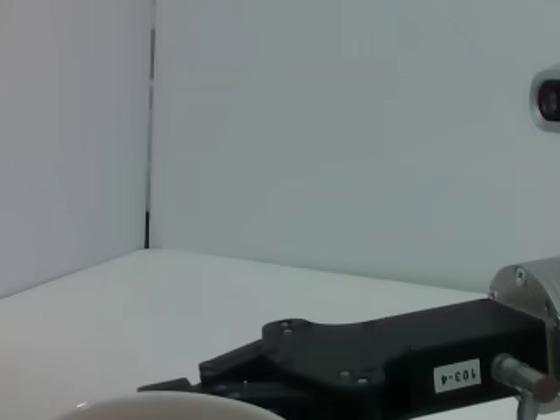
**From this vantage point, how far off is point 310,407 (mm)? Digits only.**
328

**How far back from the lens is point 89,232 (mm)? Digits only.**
818

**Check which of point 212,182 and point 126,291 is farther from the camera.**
point 212,182

